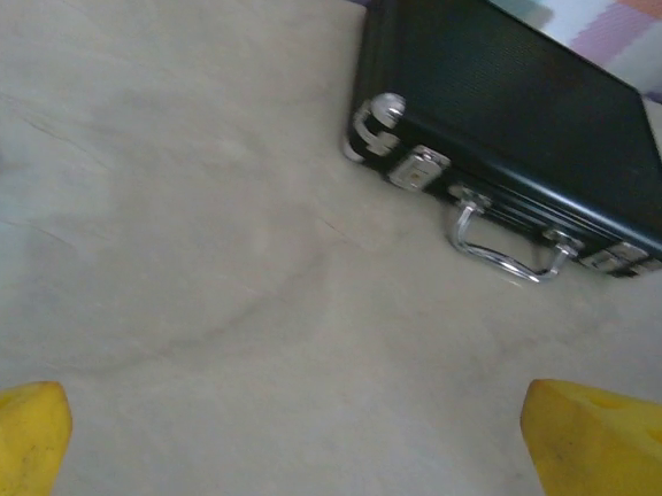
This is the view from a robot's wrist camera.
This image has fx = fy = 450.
The side offset from the fingertips to the chrome handle located at (472, 204) works out to 5 inches right.
Moving straight along its axis, the tool tip reaches the level of the chrome handle located at (472, 204) after 10 inches.
Ignoring sideways offset, the black case located at (479, 114) is ahead of the fingertips along the tool axis by 10 inches.
Relative to the gripper, the black case located at (479, 114) is on the right.
